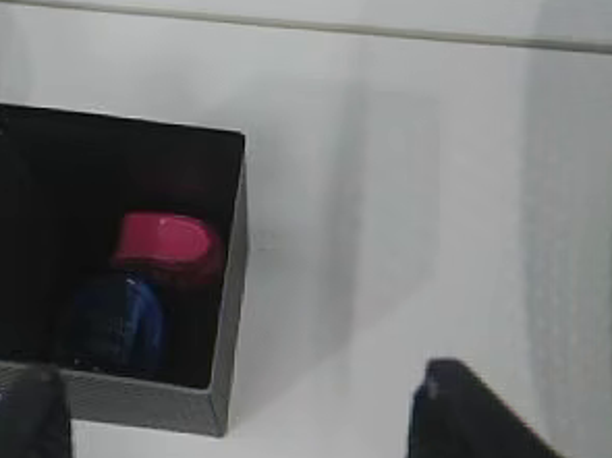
camera depth of point (577, 231) - 39 cm
distance from camera to point (610, 218) - 39 cm
point (54, 336) z-depth - 35 cm
Euclidean distance point (610, 218) to point (167, 110) - 17 cm
dist point (355, 438) to point (54, 336) - 11 cm
